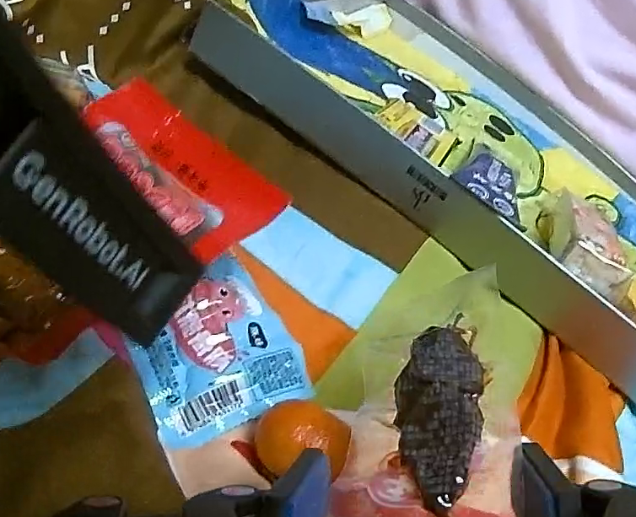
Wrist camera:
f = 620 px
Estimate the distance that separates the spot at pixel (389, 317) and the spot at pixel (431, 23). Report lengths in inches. 13.3 in
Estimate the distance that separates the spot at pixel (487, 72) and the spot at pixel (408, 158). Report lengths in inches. 9.9 in
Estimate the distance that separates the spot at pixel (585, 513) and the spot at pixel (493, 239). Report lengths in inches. 8.6 in
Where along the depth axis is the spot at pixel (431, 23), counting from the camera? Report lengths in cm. 51.4 cm
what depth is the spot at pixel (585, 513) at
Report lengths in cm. 9.0 cm
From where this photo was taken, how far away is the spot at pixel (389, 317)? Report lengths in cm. 27.9 cm
